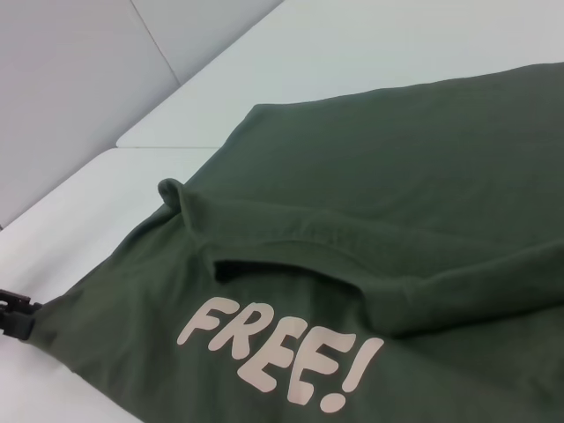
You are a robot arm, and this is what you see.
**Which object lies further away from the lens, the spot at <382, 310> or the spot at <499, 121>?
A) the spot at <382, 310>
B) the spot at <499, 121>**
B) the spot at <499, 121>

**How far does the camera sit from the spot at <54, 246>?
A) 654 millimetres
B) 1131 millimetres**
A) 654 millimetres

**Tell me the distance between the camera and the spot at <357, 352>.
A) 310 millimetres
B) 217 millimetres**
A) 310 millimetres

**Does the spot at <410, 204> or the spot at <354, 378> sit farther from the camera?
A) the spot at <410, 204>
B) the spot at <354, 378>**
A) the spot at <410, 204>

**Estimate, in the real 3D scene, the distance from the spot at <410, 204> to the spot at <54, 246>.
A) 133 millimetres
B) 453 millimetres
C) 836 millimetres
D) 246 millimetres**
B) 453 millimetres

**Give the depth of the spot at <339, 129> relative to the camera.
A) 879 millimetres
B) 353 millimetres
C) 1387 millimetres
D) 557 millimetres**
D) 557 millimetres

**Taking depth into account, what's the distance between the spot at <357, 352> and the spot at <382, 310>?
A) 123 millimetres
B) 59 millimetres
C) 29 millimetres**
C) 29 millimetres

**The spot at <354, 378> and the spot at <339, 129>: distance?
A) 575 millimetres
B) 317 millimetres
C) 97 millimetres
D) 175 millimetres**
B) 317 millimetres

